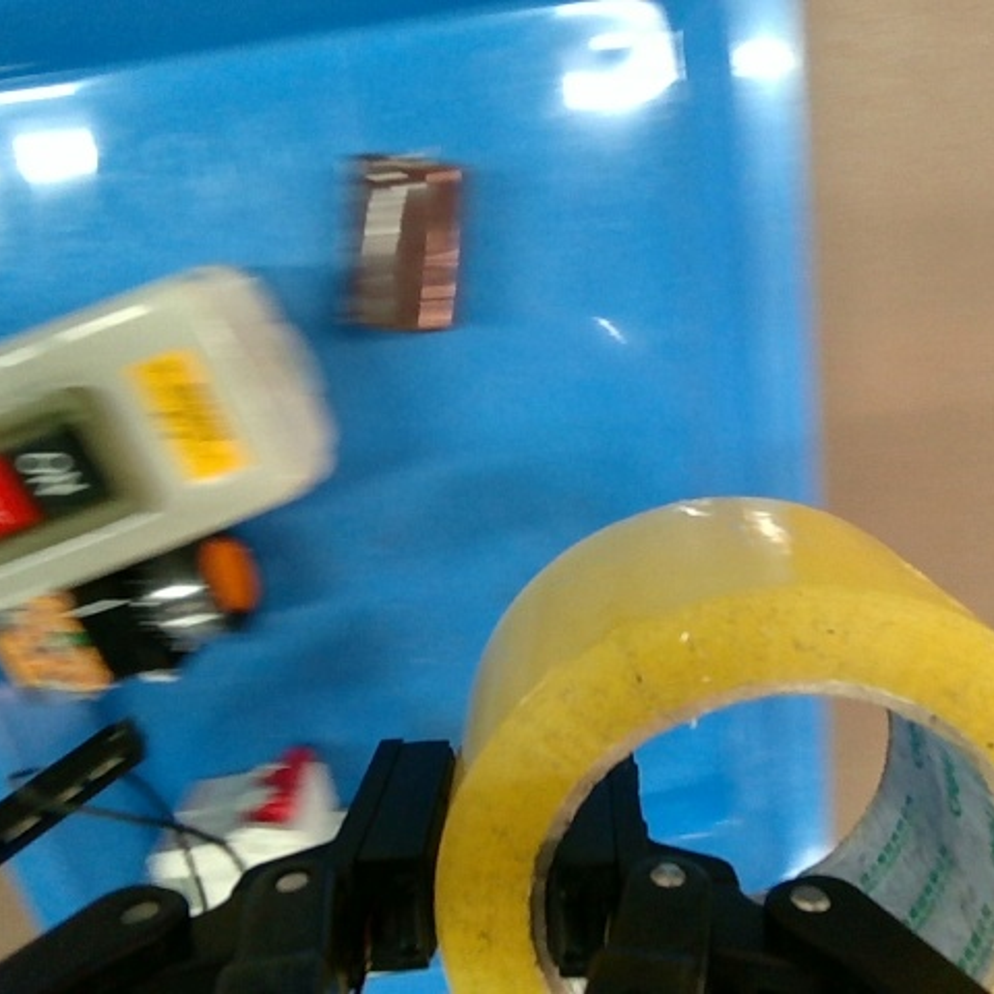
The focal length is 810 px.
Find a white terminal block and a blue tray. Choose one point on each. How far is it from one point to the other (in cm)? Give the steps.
White terminal block: at (56, 456), depth ≈ 18.4 cm
Blue tray: at (83, 150), depth ≈ 21.0 cm
Difference across the image ≈ 8.3 cm
Depth difference = 21.0 - 18.4 = 2.6 cm
Straight-line distance = √(difference across the image² + depth difference²) = √(8.3² + 2.6²) = 8.7 cm
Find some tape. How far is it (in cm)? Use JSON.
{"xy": [692, 609], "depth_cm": 10.1}
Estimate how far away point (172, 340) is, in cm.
18.0
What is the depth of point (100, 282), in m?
0.221
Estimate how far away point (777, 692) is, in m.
0.105
